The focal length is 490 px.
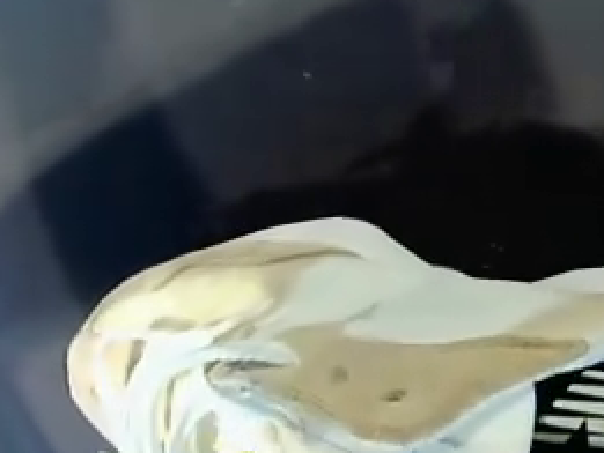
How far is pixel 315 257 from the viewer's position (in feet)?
0.496

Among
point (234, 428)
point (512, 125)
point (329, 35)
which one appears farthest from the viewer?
point (329, 35)

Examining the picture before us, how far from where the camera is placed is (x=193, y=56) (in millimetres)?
228

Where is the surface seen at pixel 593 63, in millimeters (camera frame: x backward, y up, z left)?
(-154, 65, -107)

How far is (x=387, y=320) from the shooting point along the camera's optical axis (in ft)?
0.357

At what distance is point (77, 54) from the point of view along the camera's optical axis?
10.48 inches

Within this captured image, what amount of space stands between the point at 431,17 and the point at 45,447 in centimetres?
36.4

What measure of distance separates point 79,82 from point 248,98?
124mm

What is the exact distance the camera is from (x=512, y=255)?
0.171m

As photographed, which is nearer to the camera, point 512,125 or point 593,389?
point 593,389

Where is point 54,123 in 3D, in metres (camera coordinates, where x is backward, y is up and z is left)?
(-0.275, 0.066, 0.156)

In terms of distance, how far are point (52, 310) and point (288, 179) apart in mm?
185

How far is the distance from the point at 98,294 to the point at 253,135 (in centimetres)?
13.0

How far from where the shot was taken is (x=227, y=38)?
21.9cm

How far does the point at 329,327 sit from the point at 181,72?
0.170m

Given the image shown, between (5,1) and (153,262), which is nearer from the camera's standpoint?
(153,262)

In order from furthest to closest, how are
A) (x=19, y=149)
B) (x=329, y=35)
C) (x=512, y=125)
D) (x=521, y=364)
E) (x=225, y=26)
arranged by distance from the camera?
(x=19, y=149) > (x=225, y=26) > (x=329, y=35) > (x=512, y=125) > (x=521, y=364)

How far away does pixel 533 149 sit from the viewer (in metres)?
0.166

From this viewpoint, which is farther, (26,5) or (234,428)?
(26,5)

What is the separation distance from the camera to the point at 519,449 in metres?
0.079

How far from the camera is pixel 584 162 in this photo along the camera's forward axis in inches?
6.22

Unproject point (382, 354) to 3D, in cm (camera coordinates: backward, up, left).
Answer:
(-9.7, -2.6, -1.6)

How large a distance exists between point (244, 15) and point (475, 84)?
0.112m
